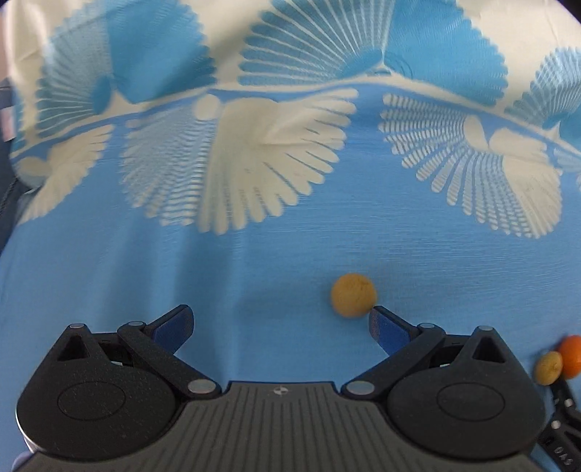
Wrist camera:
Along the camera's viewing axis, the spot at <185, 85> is 24 cm out.
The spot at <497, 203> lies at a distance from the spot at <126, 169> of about 35 cm.
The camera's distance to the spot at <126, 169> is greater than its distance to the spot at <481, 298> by 8 cm.
